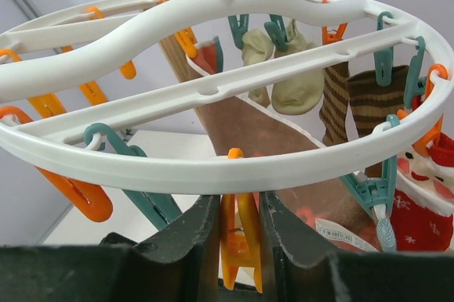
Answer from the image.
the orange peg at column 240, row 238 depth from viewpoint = 13.4 centimetres
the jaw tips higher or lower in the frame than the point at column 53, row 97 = lower
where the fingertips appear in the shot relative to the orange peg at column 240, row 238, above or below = above
